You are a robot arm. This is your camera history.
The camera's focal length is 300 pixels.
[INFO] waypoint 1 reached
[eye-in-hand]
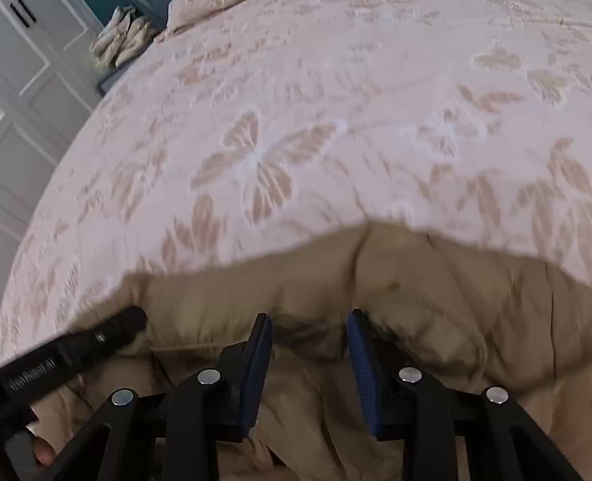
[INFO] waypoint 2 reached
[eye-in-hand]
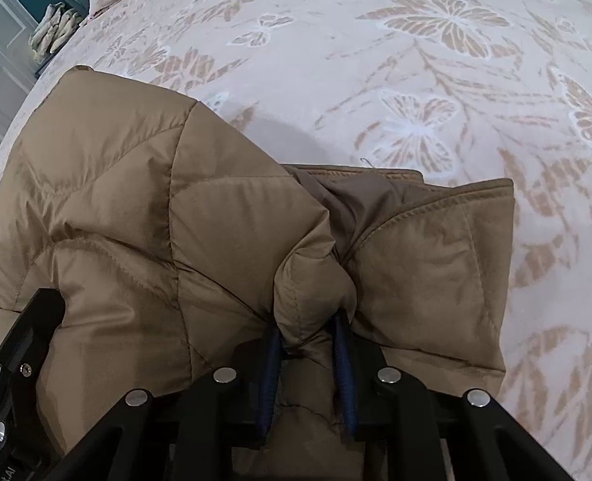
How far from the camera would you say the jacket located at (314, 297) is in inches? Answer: around 4 inches
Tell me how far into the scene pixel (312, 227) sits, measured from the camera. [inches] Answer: around 4 inches
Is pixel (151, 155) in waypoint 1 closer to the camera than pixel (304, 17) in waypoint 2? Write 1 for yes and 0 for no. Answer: 0
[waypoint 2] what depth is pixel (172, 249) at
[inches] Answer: around 4 inches
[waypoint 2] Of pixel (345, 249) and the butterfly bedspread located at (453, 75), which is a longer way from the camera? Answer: the butterfly bedspread located at (453, 75)
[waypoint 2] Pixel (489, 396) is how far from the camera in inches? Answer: around 2 inches
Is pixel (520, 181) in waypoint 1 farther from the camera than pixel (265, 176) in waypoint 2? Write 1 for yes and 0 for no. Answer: 1
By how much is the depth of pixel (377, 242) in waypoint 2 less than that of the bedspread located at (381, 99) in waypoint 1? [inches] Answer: 5 inches
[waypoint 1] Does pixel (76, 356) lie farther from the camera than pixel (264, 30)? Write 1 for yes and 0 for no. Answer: 0
